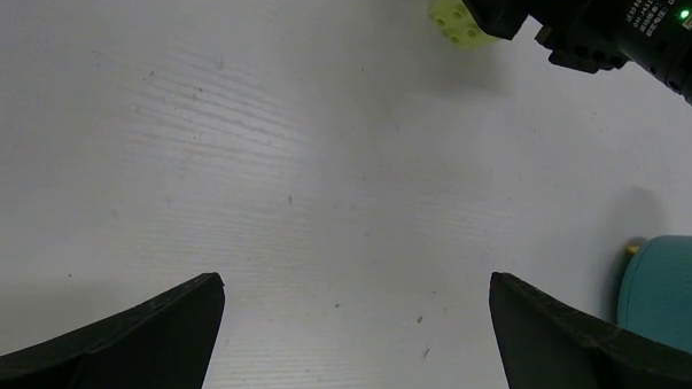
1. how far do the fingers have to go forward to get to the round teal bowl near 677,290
I'd say 13.4 cm.
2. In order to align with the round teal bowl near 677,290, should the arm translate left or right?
Right!
